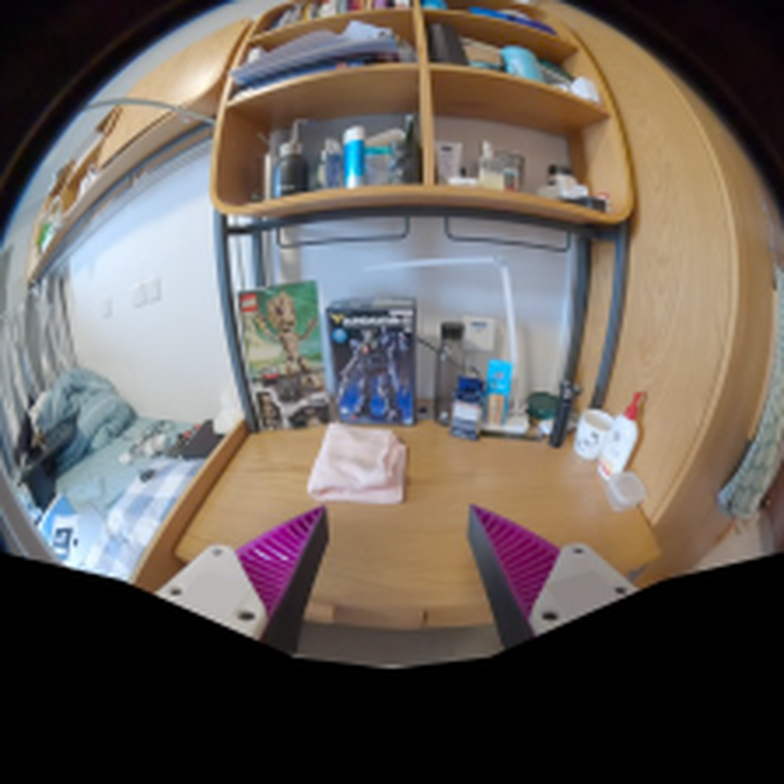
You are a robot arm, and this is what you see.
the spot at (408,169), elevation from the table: 59 centimeters
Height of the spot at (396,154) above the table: 62 centimeters
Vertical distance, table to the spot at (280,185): 59 centimeters
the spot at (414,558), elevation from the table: 0 centimeters
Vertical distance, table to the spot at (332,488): 3 centimeters
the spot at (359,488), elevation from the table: 3 centimeters
